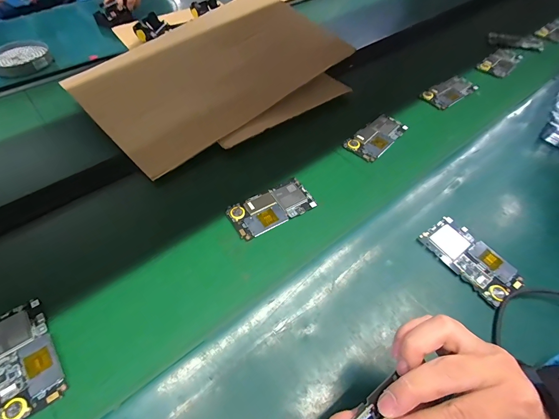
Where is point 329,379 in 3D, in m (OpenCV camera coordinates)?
(0.053, 0.183, 0.325)

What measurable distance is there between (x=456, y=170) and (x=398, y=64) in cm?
67.4

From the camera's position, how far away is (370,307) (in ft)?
1.233

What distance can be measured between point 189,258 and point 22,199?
35.9 cm

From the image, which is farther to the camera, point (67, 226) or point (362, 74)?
point (362, 74)

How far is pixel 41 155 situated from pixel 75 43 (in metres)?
0.659

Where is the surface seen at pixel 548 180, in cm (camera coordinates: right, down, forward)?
(45.1, -4.7, 53.4)

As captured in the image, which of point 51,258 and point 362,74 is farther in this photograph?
point 362,74

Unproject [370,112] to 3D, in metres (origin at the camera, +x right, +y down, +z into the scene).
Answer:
(0.342, -0.360, 1.202)

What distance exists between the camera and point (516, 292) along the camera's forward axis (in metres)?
0.391

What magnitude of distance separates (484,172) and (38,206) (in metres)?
0.774

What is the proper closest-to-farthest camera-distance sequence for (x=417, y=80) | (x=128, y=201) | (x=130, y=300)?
(x=130, y=300)
(x=128, y=201)
(x=417, y=80)

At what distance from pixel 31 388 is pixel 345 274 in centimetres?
36.5

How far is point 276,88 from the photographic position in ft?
2.591

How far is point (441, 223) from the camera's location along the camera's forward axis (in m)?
0.447

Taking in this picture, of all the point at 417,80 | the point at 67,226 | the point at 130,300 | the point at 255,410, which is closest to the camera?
the point at 255,410

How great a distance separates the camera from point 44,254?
52.8 cm

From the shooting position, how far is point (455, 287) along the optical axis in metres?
0.399

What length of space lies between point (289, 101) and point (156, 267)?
376 millimetres

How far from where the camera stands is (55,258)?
53.7cm

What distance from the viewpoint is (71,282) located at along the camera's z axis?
21.21 inches

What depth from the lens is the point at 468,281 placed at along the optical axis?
0.399 meters
